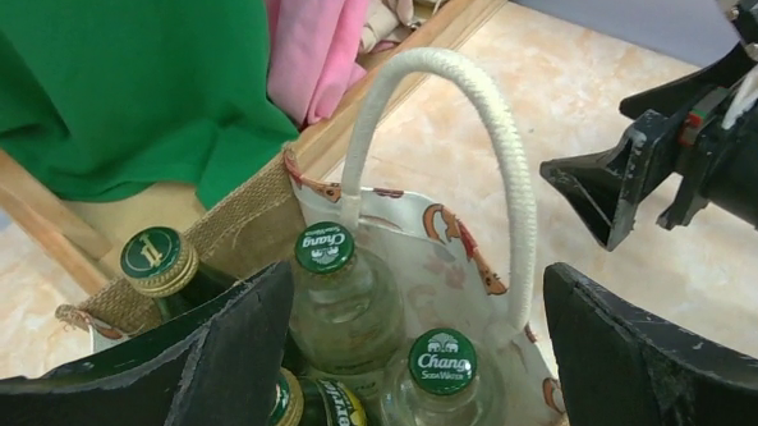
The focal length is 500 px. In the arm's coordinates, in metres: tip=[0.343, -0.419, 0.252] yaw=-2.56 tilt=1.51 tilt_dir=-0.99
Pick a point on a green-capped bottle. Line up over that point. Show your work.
Green-capped bottle: pixel (444, 406)
Where the gripper would land: (429, 346)
Gap right in the image ≈ 0.005 m
Gap up in the image ≈ -0.016 m
Image right, in the arm's axes = (cos(yaw), sin(yaw)) = (cos(-2.56), sin(-2.56)) = (-0.836, -0.549)
Image up, in the arm's axes = (-sin(yaw), cos(yaw)) = (0.549, -0.836)
Move = gap right · image right + gap up · image up = 0.005 · (-0.836, -0.549) + (-0.016) · (0.549, -0.836) = (-0.013, 0.011) m
Goal = tip + move = (0.343, -0.419) + (-0.013, 0.011) = (0.330, -0.408) m
Length of the move = √((-0.013)² + 0.011²) = 0.017 m
Lined up to begin with (within 0.02 m)? 0.017 < 0.02, so yes
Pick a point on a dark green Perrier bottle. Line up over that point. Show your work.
Dark green Perrier bottle: pixel (160, 262)
Where the gripper would land: (429, 346)
Gap right in the image ≈ -0.107 m
Gap up in the image ≈ 0.028 m
Image right, in the arm's axes = (cos(yaw), sin(yaw)) = (cos(-2.56), sin(-2.56)) = (-0.836, -0.549)
Image up, in the arm's axes = (-sin(yaw), cos(yaw)) = (0.549, -0.836)
Move = gap right · image right + gap up · image up = -0.107 · (-0.836, -0.549) + 0.028 · (0.549, -0.836) = (0.105, 0.035) m
Goal = tip + move = (0.343, -0.419) + (0.105, 0.035) = (0.448, -0.384) m
Length of the move = √(0.105² + 0.035²) = 0.111 m
Lined up to begin with (within 0.02 m)? 0.111 ≥ 0.02, so no
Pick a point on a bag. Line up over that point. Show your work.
Bag: pixel (450, 287)
Where the gripper would land: (429, 346)
Gap right in the image ≈ 0.008 m
Gap up in the image ≈ 0.065 m
Image right, in the arm's axes = (cos(yaw), sin(yaw)) = (cos(-2.56), sin(-2.56)) = (-0.836, -0.549)
Image up, in the arm's axes = (-sin(yaw), cos(yaw)) = (0.549, -0.836)
Move = gap right · image right + gap up · image up = 0.008 · (-0.836, -0.549) + 0.065 · (0.549, -0.836) = (0.029, -0.059) m
Goal = tip + move = (0.343, -0.419) + (0.029, -0.059) = (0.372, -0.478) m
Length of the move = √(0.029² + (-0.059)²) = 0.066 m
Lined up to begin with (within 0.02 m)? 0.066 ≥ 0.02, so no
